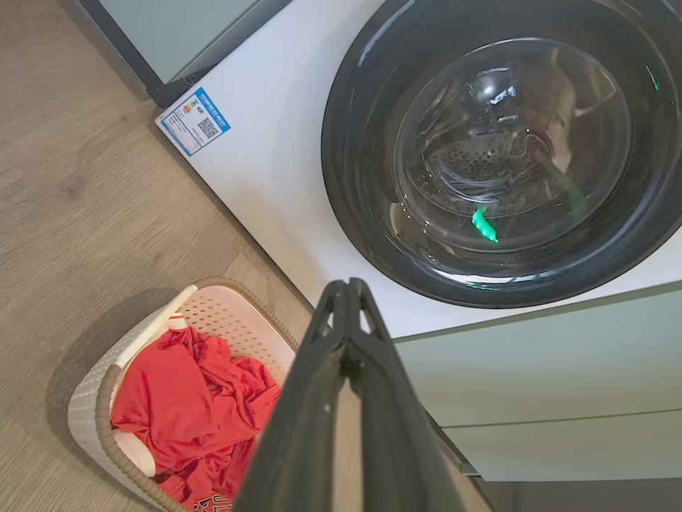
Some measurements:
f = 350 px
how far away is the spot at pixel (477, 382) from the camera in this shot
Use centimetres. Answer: Close to 83.0 cm.
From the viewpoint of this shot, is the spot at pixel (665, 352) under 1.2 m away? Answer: yes
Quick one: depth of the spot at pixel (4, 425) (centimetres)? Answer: Around 35.0 cm.
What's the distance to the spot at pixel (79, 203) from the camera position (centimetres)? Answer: About 47.0 cm from the camera.
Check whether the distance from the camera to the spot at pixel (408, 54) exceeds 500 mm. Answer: no
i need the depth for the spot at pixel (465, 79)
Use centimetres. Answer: The spot at pixel (465, 79) sits about 41.1 cm away.
